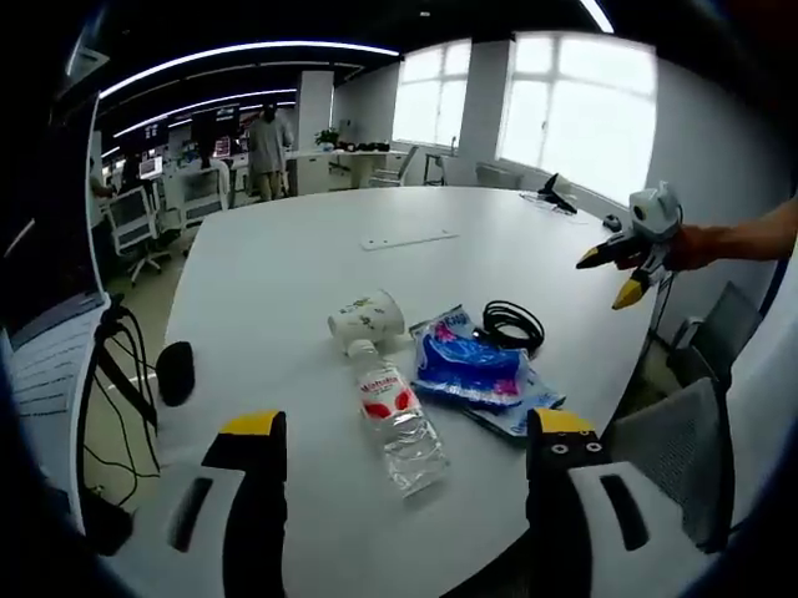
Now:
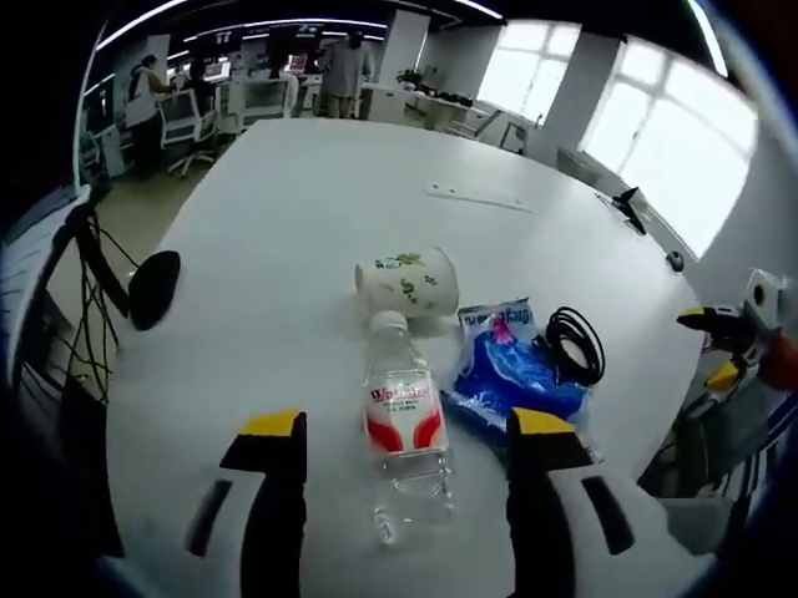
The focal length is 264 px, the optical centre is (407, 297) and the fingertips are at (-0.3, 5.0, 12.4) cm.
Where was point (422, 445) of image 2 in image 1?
[402, 407]
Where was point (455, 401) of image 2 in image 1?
[423, 386]
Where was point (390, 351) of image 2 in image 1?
[367, 366]
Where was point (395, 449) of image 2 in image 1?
[386, 414]
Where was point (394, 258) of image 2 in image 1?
[352, 304]
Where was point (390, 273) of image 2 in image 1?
[352, 314]
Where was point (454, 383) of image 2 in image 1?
[417, 374]
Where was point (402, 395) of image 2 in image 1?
[381, 383]
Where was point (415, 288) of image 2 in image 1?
[371, 319]
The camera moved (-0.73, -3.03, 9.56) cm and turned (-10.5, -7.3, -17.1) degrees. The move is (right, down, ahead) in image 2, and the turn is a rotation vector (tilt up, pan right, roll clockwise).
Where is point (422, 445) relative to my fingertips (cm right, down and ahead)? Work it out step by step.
Same point in image 1: (402, 407)
Lens distortion: too large to triangulate
Depth by eye ≈ 13.7 cm
Right of the camera ≈ 0.9 cm
Down from the camera ≈ 8.7 cm
From the fingertips = (right, down, depth) − fingertips = (0.9, 8.7, 13.7) − (-0.3, 5.0, 12.4) = (1.2, 3.7, 1.3) cm
Between the fingers? no
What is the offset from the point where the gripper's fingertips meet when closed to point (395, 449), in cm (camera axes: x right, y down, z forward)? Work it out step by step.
Same point in image 1: (386, 414)
Lens distortion: large, but it mostly cancels out here
With the camera's turn undone = (386, 414) rotated by (10.5, 7.3, 17.1) degrees = (395, 354)
Disparity in y = 354 − 449 = -95 px
Pixels from centre = 354 − 297 = 57 px
Depth = (focal length × move down − pixels from centre × move ahead) / disparity = (264 × (-3.03) − 57 × 9.56) / (-95) = (-799.92 − 544.92) / (-95) = -1344.84 / (-95) = 14.2 cm
Right of the camera ≈ -0.7 cm
Down from the camera ≈ 9.3 cm
From the fingertips = (right, down, depth) − fingertips = (-0.7, 9.3, 14.2) − (-0.3, 5.0, 12.4) = (-0.4, 4.3, 1.8) cm
Between the fingers? no
